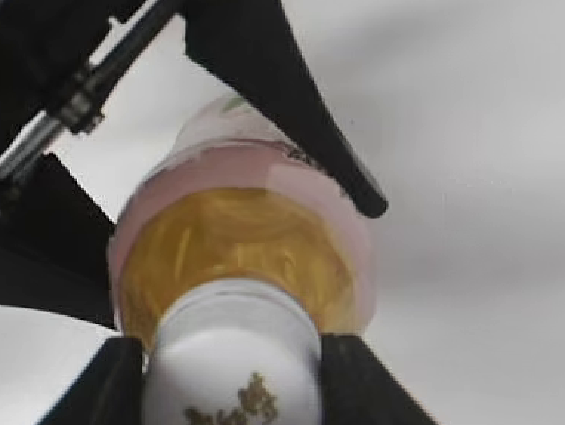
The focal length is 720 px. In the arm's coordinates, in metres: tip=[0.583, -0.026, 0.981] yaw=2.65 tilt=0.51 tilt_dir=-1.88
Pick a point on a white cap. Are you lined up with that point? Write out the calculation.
White cap: at (231, 406)
Where the gripper would land: (234, 391)
Offset right in the picture ≈ 0.000 m
Offset up in the picture ≈ -0.001 m
Picture right, in the arm's axes = (cos(yaw), sin(yaw)) = (cos(2.65), sin(2.65)) = (-0.882, 0.472)
Picture up, in the arm's axes = (-sin(yaw), cos(yaw)) = (-0.472, -0.882)
Move = offset right * picture right + offset up * picture up = 0.000 * (-0.882, 0.472) + (-0.001) * (-0.472, -0.882) = (0.000, 0.001) m
Target = tip + move = (0.583, -0.026) + (0.000, 0.001) = (0.583, -0.025) m
Distance to move = sqrt(0.000^2 + 0.001^2) = 0.001 m
Lined up (within 0.02 m)? 0.001 < 0.02, so yes
